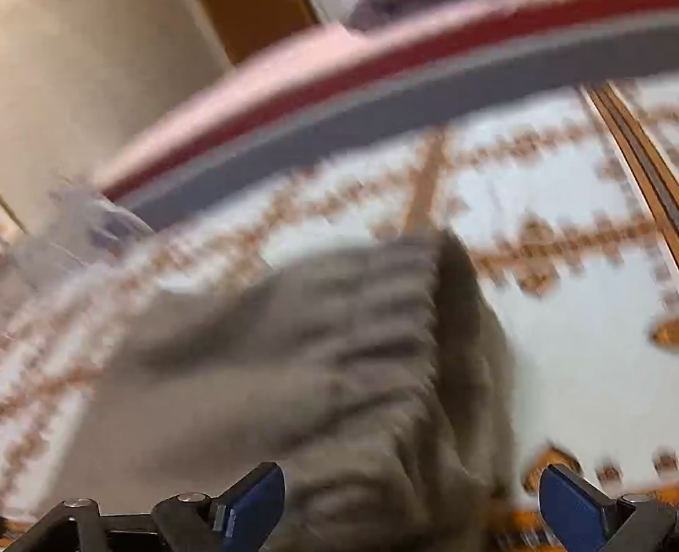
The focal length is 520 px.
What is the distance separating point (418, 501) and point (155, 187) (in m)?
1.419

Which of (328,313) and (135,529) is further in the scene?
(328,313)

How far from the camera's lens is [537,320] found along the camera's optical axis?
273 mm

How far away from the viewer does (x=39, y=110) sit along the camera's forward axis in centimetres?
270.8

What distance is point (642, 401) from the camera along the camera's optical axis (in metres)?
0.197

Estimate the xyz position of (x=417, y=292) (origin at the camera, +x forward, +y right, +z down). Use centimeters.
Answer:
(23.8, 3.6, 0.8)

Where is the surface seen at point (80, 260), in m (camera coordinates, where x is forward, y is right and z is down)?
(0.972, -0.534, -0.047)

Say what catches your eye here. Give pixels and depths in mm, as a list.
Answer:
- gathered elastic waistband (372, 326): 236 mm

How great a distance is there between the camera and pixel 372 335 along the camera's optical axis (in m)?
0.230

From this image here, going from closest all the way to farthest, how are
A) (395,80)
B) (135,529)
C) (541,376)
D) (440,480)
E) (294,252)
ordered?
(135,529) < (440,480) < (541,376) < (294,252) < (395,80)

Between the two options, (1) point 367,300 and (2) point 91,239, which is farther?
(2) point 91,239

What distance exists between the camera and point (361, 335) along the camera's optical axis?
23.4cm

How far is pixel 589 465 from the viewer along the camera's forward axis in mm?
187

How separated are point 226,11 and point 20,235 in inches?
108.43

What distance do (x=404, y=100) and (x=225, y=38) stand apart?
3.769 metres

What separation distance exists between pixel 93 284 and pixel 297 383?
685 millimetres

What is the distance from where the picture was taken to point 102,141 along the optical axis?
3096 millimetres

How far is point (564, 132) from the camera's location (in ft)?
1.516
